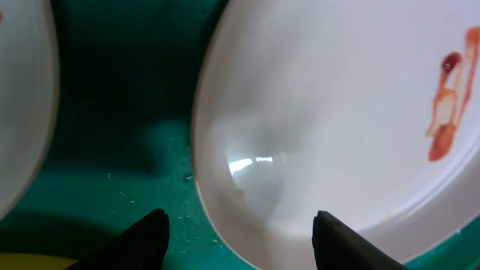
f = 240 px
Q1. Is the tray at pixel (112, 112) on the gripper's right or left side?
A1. Hmm, left.

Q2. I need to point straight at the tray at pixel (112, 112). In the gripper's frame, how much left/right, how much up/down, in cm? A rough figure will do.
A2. The in-plane displacement from the gripper axis to the tray at pixel (112, 112) amounts to 5 centimeters left and 4 centimeters up.

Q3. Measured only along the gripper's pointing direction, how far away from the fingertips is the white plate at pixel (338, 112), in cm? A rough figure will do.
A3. Looks like 4 centimeters.

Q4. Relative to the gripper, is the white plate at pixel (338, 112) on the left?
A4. no

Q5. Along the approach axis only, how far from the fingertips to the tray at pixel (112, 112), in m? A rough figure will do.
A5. Approximately 0.02 meters.

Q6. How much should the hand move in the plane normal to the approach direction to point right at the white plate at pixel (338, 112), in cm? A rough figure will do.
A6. Move the gripper 5 centimeters right and 3 centimeters up.

